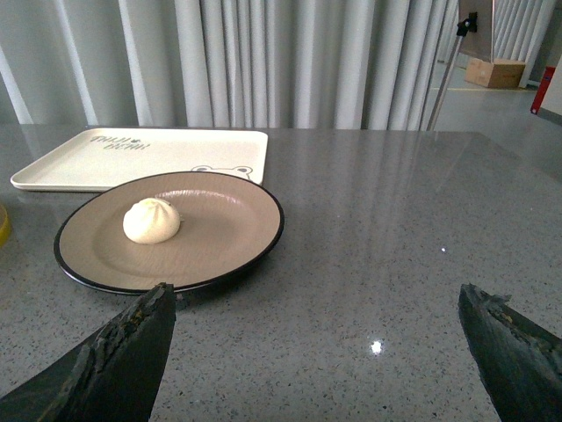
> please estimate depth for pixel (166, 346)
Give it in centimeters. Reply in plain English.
Seen from the camera, pixel (166, 346) lies at a depth of 9.3 centimeters.
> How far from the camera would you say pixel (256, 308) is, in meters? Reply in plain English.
Along the camera's viewing axis, pixel (256, 308) is 0.321 meters out.
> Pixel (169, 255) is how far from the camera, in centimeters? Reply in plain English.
The z-distance from the camera to pixel (169, 255) is 35.1 centimeters.
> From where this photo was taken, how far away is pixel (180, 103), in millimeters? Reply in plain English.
The camera is separated from pixel (180, 103) by 798 millimeters.
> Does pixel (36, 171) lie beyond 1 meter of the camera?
no
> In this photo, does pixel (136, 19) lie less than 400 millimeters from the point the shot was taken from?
no
